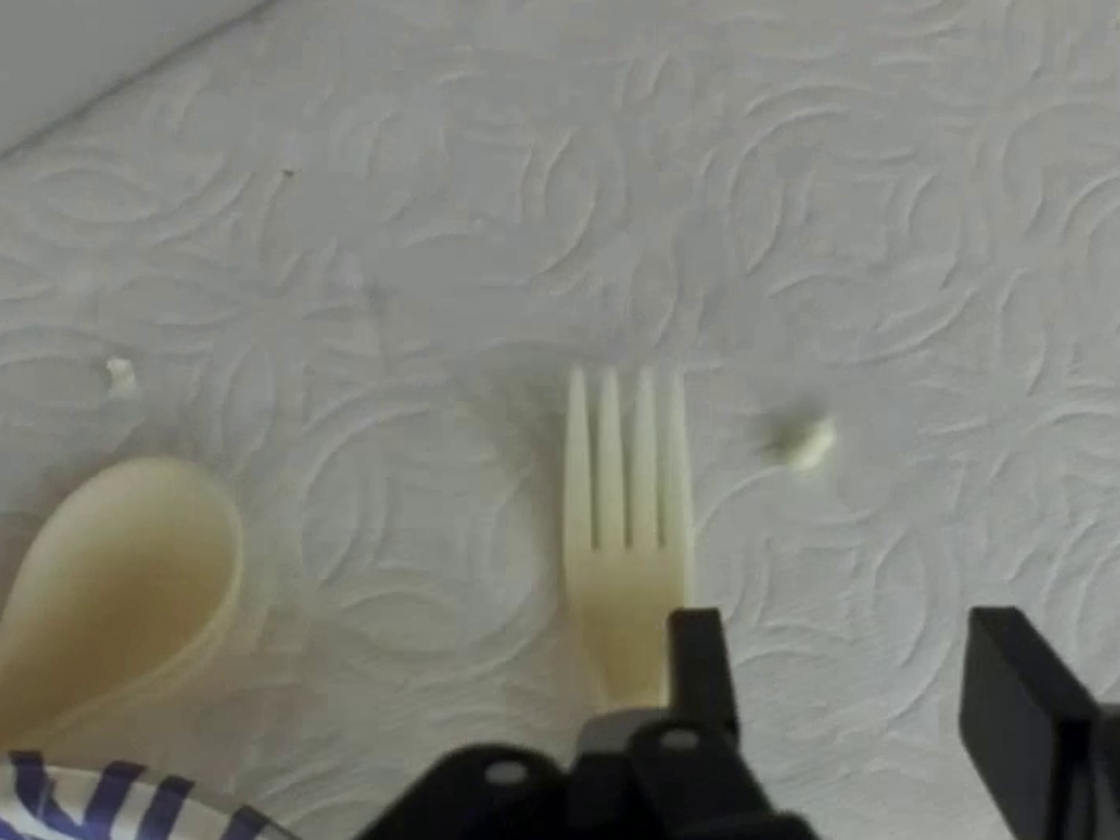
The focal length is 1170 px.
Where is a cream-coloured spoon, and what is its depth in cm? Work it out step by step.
Position in the image: (120, 606)
Edge pixels: (70, 726), (182, 462)
Apparent span = sqrt((182 - 70)**2 + (726 - 462)**2) = 287 px
True span ~ 5.0 cm
Distance from the camera = focal length * true span / apparent span = 1170 * 5.0 / 287 = 20.4 cm
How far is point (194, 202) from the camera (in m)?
0.232
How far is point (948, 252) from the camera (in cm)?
23.9
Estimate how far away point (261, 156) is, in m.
0.235
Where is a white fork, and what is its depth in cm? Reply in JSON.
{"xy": [629, 546], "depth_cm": 22.3}
